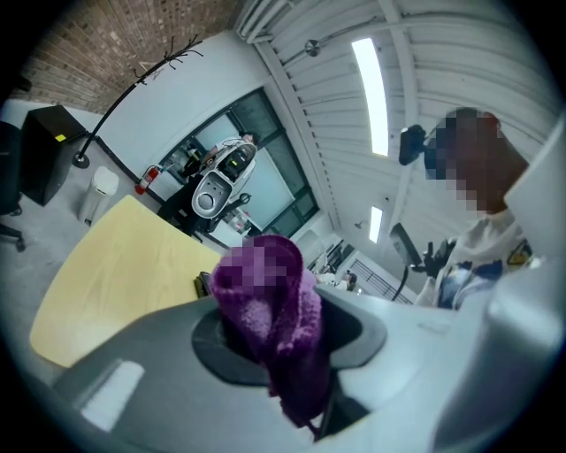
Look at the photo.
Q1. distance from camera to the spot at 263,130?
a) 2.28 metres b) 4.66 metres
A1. a) 2.28 metres

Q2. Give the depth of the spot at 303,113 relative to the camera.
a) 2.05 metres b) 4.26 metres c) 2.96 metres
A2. a) 2.05 metres

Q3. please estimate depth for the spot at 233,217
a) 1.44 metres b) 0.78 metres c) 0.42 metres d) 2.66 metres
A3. d) 2.66 metres

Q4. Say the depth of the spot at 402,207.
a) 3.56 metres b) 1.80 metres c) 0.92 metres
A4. b) 1.80 metres

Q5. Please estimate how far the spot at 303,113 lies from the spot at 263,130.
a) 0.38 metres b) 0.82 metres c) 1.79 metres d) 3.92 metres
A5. b) 0.82 metres

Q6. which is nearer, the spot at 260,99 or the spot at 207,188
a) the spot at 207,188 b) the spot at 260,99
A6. a) the spot at 207,188

